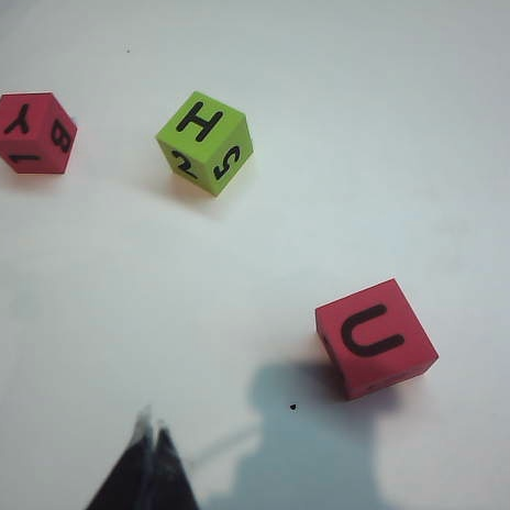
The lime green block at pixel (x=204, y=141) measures 0.066 m across.
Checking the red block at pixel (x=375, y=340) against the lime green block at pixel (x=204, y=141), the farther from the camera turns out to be the lime green block.
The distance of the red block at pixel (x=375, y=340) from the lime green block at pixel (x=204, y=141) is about 0.183 m.
